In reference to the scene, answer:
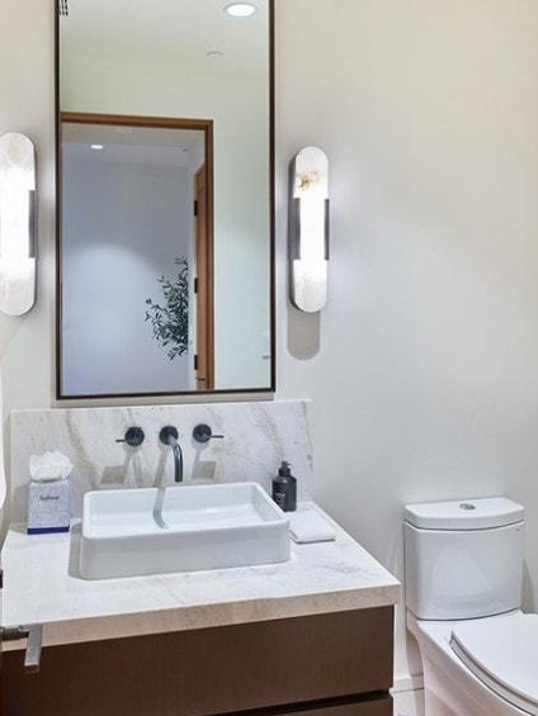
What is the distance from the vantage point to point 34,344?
6.68 feet

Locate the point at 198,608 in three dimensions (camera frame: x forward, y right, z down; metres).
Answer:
(1.39, -0.14, 0.48)

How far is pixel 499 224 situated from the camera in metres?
2.39

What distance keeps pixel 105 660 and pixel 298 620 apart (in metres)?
0.38

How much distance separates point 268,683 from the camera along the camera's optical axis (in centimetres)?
143

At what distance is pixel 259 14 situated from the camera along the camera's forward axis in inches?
85.8

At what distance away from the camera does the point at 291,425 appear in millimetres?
2180

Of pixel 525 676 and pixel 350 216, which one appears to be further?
pixel 350 216

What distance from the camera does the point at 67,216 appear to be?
204 cm

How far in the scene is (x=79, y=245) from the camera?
6.70 ft

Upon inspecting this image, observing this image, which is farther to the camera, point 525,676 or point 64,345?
point 64,345

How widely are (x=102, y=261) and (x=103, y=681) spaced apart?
3.68 ft

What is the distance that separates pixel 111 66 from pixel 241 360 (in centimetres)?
88

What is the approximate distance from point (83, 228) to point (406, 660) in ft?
5.40

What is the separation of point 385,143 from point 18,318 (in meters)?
1.20

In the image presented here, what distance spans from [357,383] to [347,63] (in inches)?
37.9

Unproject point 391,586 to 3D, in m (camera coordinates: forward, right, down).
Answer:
(1.47, 0.25, 0.47)

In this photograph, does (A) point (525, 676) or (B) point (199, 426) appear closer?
(A) point (525, 676)

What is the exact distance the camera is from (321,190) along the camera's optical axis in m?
2.18

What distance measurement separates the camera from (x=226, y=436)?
212 centimetres

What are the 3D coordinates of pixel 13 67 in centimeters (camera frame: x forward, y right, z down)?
(204, -68, -77)
